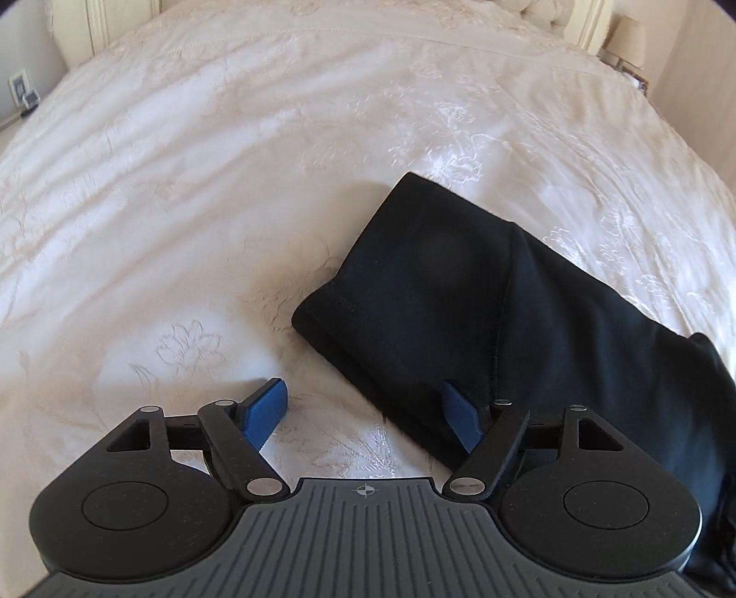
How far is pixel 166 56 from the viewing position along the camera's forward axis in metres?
0.31

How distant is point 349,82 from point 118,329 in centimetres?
35.0

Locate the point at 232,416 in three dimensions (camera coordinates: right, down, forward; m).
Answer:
(-0.041, 0.034, 0.098)

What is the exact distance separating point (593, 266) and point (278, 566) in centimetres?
29.3

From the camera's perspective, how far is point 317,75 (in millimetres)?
337

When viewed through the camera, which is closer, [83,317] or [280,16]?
[83,317]

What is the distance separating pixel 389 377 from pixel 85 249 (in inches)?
9.01

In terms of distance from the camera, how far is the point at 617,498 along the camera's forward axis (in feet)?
0.15

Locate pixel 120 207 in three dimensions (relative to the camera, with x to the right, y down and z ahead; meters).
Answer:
(-0.192, -0.078, 0.213)

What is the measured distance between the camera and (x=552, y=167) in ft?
1.00

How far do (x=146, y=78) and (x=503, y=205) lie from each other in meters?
0.44

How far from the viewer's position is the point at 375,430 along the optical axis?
0.15 meters

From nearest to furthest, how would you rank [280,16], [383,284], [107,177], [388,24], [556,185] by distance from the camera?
[383,284] → [107,177] → [556,185] → [280,16] → [388,24]

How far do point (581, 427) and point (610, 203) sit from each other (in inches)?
13.09

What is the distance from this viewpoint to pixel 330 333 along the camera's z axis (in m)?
0.17

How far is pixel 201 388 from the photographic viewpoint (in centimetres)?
14.7

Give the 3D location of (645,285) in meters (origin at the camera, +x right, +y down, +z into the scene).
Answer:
(0.267, -0.019, 0.244)

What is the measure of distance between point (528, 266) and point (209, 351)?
18.8cm

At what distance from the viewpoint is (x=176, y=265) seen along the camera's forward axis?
0.609 ft

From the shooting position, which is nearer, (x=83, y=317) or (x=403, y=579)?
(x=403, y=579)

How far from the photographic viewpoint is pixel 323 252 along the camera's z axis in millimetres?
202

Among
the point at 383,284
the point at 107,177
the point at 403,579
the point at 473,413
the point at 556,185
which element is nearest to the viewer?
the point at 403,579

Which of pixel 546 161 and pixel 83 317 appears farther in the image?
pixel 546 161
